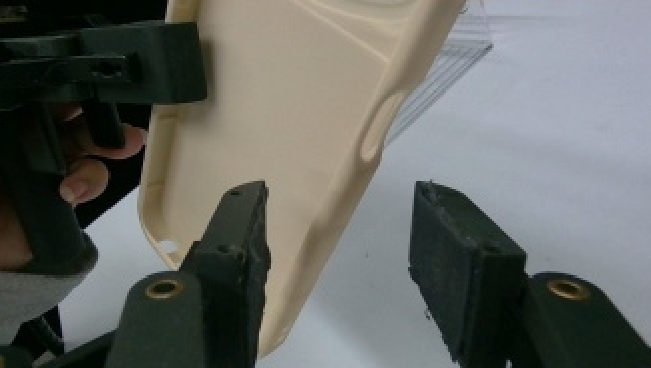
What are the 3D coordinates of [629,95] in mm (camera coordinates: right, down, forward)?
(176, -51, 262)

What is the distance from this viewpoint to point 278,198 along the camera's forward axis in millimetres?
136

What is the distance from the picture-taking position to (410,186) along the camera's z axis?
11.39 inches

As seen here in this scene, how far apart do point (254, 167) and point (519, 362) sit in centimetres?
9.4

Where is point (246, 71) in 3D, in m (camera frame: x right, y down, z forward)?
(-0.023, -0.033, 0.127)

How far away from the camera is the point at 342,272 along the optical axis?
0.859ft

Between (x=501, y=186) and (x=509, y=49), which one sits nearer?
(x=501, y=186)

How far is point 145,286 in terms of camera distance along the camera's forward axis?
0.216 ft

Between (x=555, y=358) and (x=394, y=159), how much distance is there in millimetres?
262

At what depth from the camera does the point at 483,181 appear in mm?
264

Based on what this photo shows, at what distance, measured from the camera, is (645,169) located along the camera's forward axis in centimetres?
22.3

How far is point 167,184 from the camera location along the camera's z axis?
180 mm

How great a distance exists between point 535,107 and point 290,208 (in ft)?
0.726

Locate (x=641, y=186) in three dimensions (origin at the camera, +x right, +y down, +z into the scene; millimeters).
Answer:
(152, 1, 217)

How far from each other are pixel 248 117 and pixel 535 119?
0.712 ft

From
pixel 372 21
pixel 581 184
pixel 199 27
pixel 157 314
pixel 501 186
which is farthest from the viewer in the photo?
pixel 501 186

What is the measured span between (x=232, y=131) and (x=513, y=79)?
0.252 meters

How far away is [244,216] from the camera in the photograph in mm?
85

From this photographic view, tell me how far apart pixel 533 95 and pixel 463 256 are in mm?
261

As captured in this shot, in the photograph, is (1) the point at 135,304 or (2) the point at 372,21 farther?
(2) the point at 372,21

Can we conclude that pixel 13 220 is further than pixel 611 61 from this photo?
No

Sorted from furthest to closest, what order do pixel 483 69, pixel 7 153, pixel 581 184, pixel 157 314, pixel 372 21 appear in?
pixel 483 69 → pixel 581 184 → pixel 7 153 → pixel 372 21 → pixel 157 314

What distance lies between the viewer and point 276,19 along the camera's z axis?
0.115 metres
